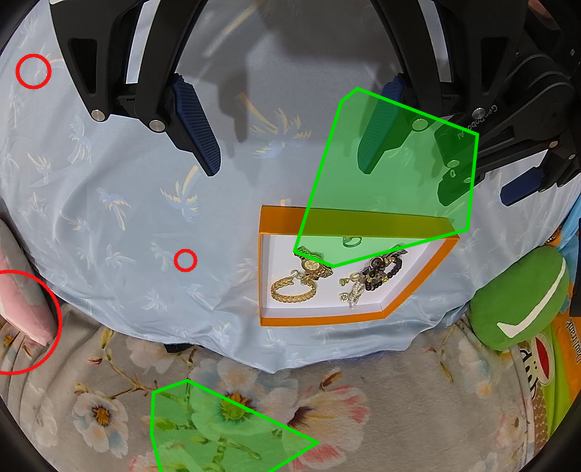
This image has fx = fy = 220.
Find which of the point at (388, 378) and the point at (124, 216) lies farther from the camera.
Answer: the point at (388, 378)
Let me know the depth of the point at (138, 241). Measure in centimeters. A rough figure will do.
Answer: Roughly 22 cm from the viewpoint.
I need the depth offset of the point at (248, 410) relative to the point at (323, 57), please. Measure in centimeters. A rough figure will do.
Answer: 21 cm.
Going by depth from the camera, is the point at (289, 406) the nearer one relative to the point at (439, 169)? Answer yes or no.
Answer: No
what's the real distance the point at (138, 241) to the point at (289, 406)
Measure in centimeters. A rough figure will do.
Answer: roughly 39 cm
